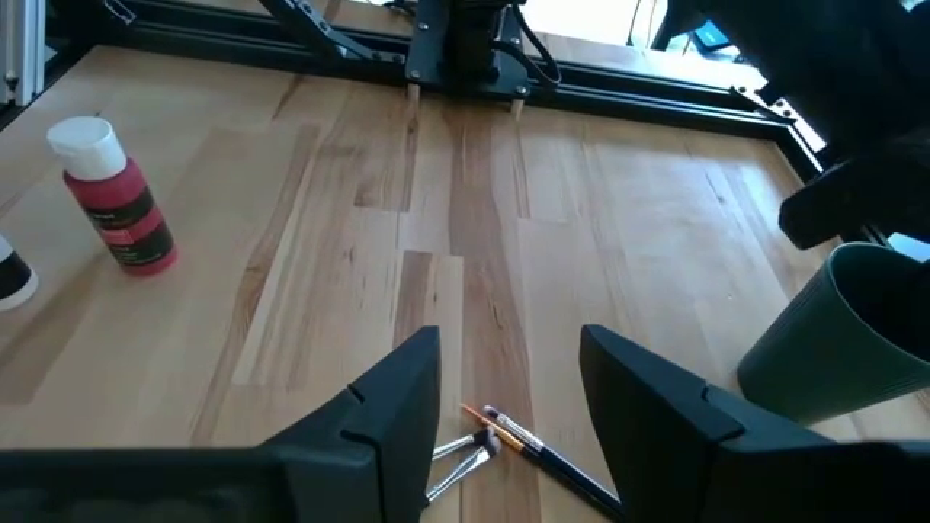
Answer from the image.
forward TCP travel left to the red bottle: 152 mm
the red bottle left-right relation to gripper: Left
